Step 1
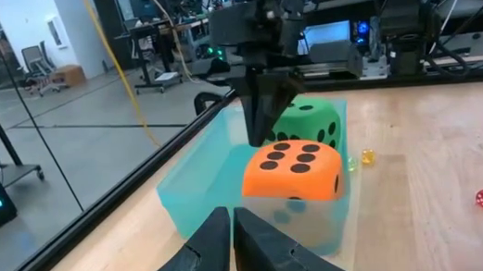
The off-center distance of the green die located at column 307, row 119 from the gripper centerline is 0.113 m to the right.
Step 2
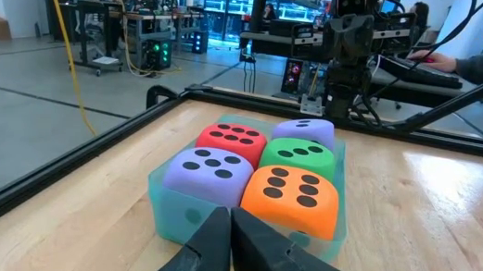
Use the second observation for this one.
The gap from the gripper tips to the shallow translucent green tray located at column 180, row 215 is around 0.186 m.
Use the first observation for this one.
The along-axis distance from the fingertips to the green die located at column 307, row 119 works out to 0.254 m.
